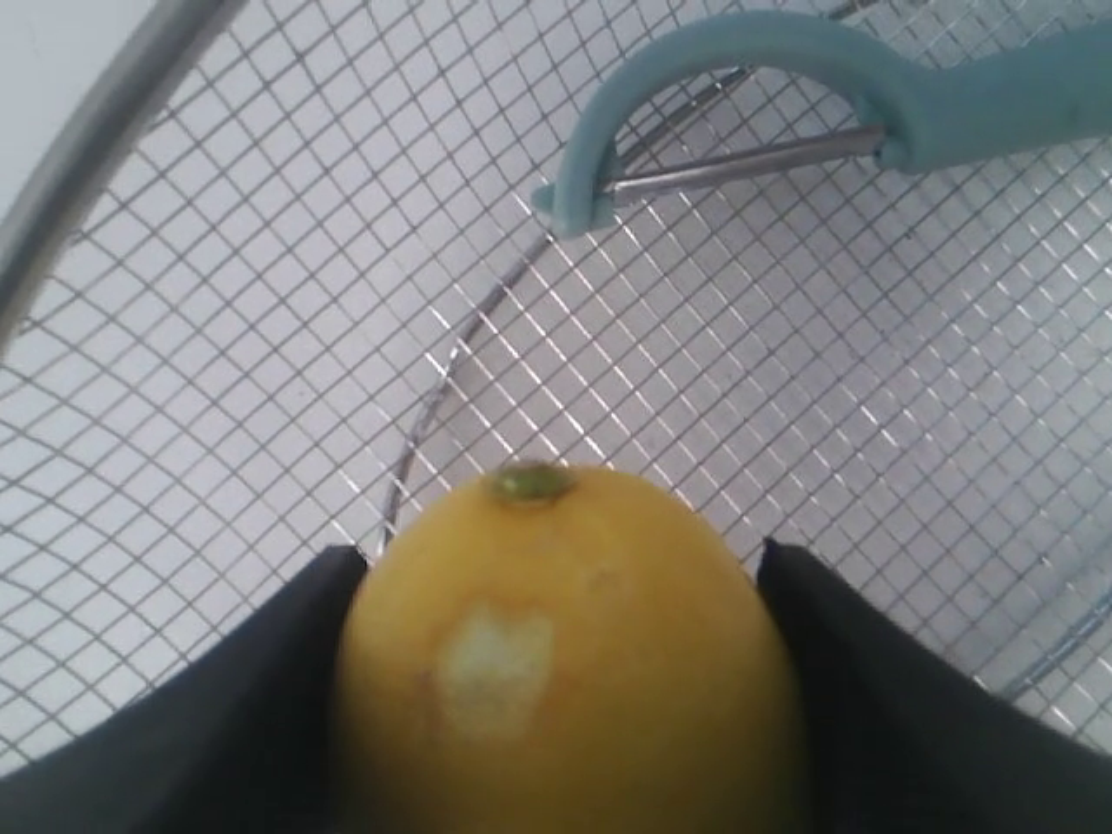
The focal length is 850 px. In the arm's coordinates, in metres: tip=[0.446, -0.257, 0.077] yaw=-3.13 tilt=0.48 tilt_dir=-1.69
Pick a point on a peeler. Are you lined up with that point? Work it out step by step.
Peeler: at (1032, 96)
Going straight down, the gripper lands at: (565, 606)
Gap right in the image ~ 0.086 m
Gap up in the image ~ 0.087 m
Image right, in the arm's axes = (cos(yaw), sin(yaw)) = (cos(-3.13), sin(-3.13)) = (-1.000, -0.012)
Image up, in the arm's axes = (-sin(yaw), cos(yaw)) = (0.012, -1.000)
Move = gap right * image right + gap up * image up = 0.086 * (-1.000, -0.012) + 0.087 * (0.012, -1.000) = (-0.085, -0.088) m
New position = tip + move = (0.446, -0.257) + (-0.085, -0.088) = (0.361, -0.345) m
Length of the move = sqrt((-0.085)**2 + (-0.088)**2) = 0.122 m
Lined up (within 0.02 m)? 0.122 >= 0.02, so no
